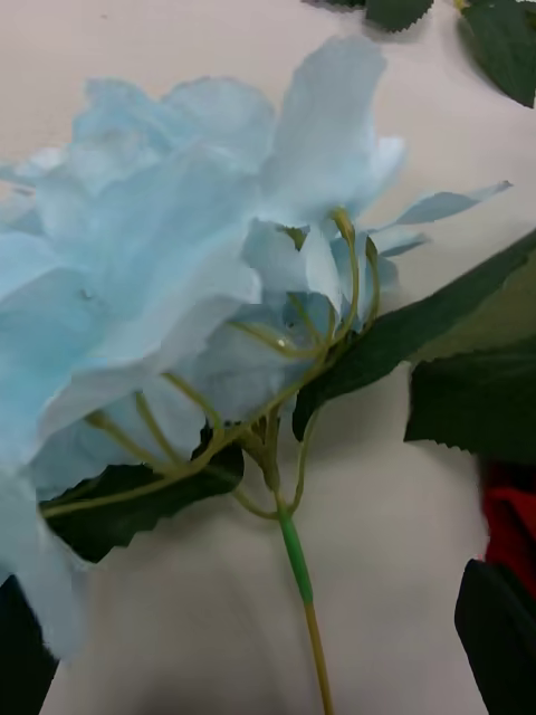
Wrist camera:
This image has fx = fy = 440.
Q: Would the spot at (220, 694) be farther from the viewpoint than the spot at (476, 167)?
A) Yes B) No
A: B)
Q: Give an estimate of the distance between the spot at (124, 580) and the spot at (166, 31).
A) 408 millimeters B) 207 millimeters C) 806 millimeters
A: B)
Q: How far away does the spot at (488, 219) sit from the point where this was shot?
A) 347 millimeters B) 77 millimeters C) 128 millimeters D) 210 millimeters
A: D)
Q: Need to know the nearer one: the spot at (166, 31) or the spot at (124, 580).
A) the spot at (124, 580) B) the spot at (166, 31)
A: A)
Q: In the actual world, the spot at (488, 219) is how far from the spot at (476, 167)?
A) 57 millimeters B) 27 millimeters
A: B)
